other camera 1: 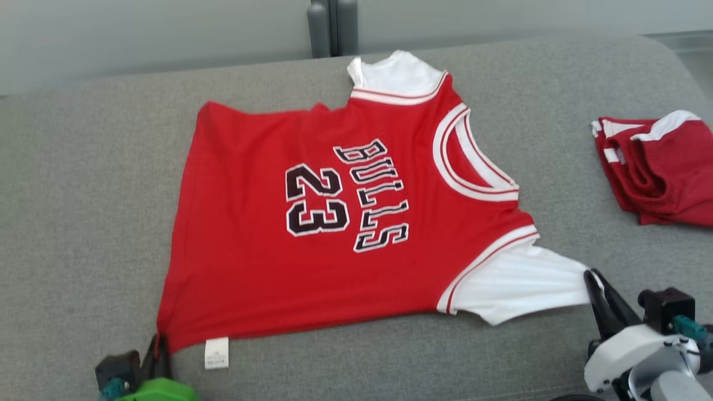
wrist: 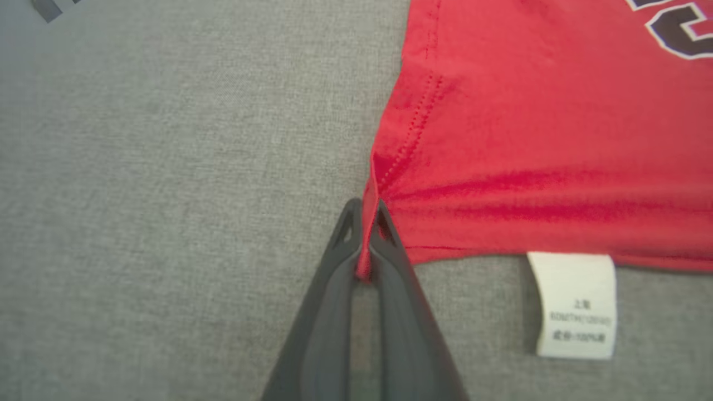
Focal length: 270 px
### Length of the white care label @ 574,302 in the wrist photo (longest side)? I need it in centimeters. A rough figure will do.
3 centimetres

